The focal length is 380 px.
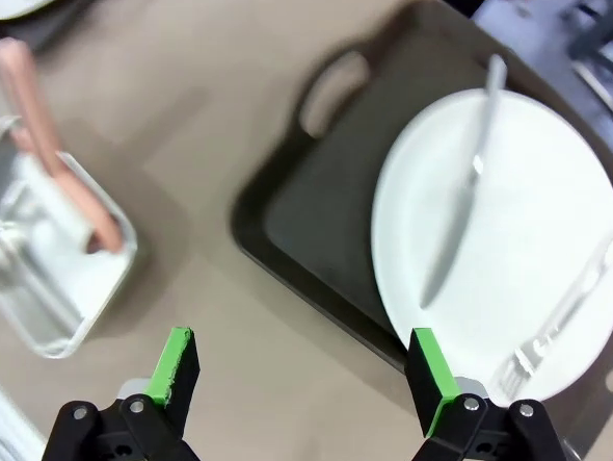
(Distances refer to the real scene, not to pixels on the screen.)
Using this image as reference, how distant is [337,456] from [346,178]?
0.227m

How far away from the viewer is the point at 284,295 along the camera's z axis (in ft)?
0.935

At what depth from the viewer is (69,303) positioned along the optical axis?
0.909ft

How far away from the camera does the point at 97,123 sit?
0.982ft

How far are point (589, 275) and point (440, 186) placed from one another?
177mm

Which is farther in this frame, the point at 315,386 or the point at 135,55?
the point at 135,55

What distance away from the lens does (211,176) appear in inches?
11.63

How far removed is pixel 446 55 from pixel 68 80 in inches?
14.76

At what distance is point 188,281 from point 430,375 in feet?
0.725

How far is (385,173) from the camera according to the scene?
0.924 feet

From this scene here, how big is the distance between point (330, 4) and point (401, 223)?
0.736ft

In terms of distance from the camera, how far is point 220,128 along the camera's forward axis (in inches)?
11.85

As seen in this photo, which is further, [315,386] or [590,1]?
[590,1]

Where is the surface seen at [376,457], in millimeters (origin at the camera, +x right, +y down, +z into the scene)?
(58, 186, 267)

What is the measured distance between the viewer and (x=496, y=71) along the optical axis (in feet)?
0.998

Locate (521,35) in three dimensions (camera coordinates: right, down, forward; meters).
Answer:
(0.858, -0.790, 1.196)

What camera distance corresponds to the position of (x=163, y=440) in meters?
0.075

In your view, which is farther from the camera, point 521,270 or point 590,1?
point 590,1

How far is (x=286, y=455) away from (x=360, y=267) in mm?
165

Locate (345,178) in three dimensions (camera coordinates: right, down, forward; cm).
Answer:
(3.1, -4.2, 29.8)

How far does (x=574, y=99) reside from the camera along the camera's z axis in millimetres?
1172
